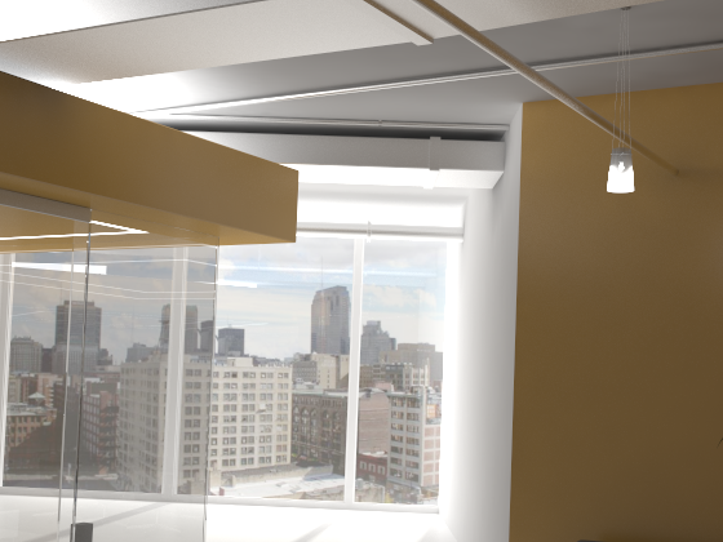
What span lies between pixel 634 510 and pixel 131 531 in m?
4.21

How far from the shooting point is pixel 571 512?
31.7ft

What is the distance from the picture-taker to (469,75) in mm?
9337

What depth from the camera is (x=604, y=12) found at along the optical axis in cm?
784

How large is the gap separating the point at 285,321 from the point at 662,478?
31.5 ft

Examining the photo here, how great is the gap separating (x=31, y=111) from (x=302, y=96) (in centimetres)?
277

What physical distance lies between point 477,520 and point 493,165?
390cm

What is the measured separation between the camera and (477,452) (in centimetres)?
1275

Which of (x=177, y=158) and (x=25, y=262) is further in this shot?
(x=177, y=158)

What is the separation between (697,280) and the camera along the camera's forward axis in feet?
30.7

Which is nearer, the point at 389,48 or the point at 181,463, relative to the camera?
the point at 389,48

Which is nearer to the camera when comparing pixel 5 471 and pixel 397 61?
pixel 5 471

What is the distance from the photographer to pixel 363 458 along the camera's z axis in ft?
58.9

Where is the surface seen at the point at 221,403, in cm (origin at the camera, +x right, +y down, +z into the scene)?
(-222, 210, 1802)

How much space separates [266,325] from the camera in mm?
18150

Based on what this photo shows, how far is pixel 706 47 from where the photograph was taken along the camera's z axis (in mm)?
8411

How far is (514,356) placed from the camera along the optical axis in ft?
33.0

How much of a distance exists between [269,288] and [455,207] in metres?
3.65

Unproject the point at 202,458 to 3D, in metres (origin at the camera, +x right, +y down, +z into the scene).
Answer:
(-1.47, 1.74, 10.47)

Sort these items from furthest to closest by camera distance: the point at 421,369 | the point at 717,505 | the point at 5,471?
the point at 421,369
the point at 717,505
the point at 5,471

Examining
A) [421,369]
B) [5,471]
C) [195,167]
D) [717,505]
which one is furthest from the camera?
[421,369]

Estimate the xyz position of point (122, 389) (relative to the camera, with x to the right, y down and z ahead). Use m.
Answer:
(-2.02, 1.00, 9.55)

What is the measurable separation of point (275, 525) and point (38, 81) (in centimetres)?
863
